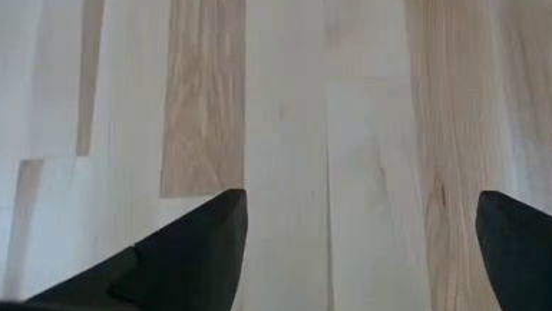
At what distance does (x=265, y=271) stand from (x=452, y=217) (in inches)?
3.59

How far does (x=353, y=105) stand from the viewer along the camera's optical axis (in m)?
0.231

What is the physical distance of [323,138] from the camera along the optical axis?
0.762ft

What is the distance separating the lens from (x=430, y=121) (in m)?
0.219

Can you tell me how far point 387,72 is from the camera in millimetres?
230

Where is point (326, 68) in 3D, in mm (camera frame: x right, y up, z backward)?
(27, 46, -239)

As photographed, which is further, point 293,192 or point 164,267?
point 293,192

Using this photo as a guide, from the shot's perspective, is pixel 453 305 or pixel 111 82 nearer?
pixel 453 305

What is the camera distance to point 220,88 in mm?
253

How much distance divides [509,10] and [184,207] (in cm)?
19.3

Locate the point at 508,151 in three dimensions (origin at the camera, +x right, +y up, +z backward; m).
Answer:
(0.108, 0.002, -0.207)

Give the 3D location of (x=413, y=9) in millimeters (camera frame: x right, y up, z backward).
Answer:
(72, 76, -233)

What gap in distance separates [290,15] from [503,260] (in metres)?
0.192

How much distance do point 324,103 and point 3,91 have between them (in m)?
0.195

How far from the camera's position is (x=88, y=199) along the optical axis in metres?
0.260

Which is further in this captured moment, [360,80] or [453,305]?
[360,80]

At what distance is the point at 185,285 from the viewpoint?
0.074 meters

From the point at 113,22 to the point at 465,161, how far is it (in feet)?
0.699

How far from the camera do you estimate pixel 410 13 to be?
23.3 centimetres

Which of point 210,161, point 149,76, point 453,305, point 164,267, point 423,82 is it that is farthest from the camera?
point 149,76

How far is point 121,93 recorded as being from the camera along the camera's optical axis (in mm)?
268

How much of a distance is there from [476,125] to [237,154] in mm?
120

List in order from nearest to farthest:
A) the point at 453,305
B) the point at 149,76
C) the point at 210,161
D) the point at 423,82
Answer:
the point at 453,305 → the point at 423,82 → the point at 210,161 → the point at 149,76
